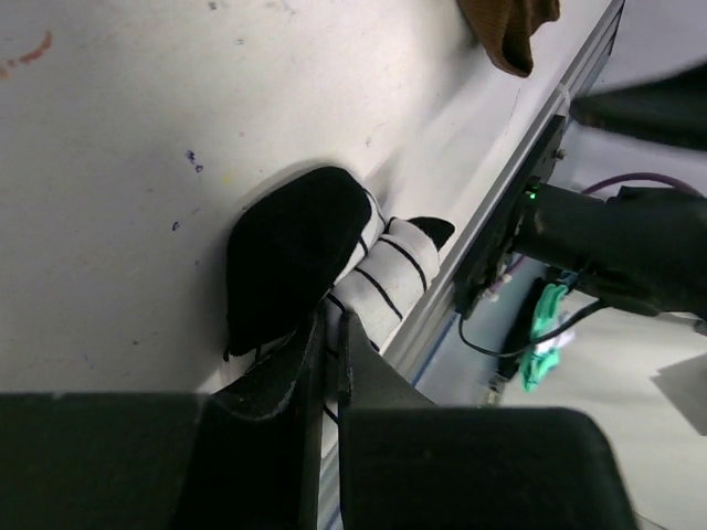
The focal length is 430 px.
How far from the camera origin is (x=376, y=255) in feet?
0.50

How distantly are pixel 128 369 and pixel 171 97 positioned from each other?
67mm

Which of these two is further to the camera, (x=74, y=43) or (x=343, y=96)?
(x=343, y=96)

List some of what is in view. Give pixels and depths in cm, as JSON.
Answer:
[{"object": "white striped sock", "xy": [381, 271], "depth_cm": 15.0}]

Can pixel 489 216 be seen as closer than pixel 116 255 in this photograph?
No

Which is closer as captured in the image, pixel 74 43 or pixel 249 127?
pixel 74 43

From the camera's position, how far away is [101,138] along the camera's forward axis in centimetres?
8.2

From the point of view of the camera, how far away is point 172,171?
0.10 metres

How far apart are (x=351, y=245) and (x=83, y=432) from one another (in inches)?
4.33

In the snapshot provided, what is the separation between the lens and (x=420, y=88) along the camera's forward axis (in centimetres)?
17.6

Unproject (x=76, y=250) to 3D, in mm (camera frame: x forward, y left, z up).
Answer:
(87, 56, 4)

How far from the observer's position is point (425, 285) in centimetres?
16.2

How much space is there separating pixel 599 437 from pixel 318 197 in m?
0.11

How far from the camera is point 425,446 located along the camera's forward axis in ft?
0.10

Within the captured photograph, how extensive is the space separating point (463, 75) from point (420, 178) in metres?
0.05

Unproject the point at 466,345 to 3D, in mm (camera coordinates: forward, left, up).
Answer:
(446, -118, -80)

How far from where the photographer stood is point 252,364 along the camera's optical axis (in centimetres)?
14.3

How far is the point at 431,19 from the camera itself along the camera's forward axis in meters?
0.16
